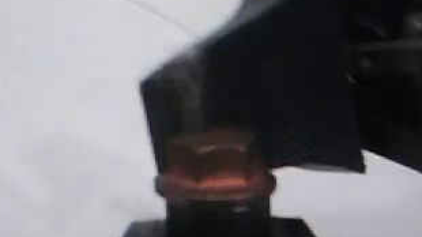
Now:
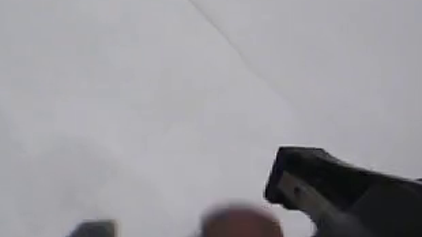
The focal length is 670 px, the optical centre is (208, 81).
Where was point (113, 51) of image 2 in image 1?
[82, 58]
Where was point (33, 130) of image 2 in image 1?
[27, 140]
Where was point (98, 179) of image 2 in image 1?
[102, 166]
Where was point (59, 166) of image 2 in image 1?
[61, 165]
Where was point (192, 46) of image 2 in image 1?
[155, 38]
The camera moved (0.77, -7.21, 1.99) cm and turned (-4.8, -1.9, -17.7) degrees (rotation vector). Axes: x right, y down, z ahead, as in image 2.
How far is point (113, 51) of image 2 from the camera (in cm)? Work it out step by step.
Match in image 1: (82, 58)
Lens distortion: small
Corrected for the turn = (82, 58) rotated by (4.8, 1.9, 17.7) degrees = (125, -31)
Disparity in y = -31 - 51 = -82 px
Pixels from centre = -31 - 81 = -112 px
Depth = (focal length · move down - pixels from centre · move ahead) / disparity = (670 · (-7.21) - (-112) · 1.99) / (-82) = (-4830.7 - (-222.88)) / (-82) = -4607.82 / (-82) = 56.2 cm
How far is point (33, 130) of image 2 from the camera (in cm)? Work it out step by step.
Match in image 1: (27, 140)
Lens distortion: small
Corrected for the turn = (27, 140) rotated by (4.8, 1.9, 17.7) degrees = (50, 30)
Disparity in y = 30 - 130 = -100 px
Pixels from centre = 30 - 81 = -51 px
Depth = (focal length · move down - pixels from centre · move ahead) / disparity = (670 · (-7.21) - (-51) · 1.99) / (-100) = (-4830.7 - (-101.49)) / (-100) = -4729.21 / (-100) = 47.3 cm
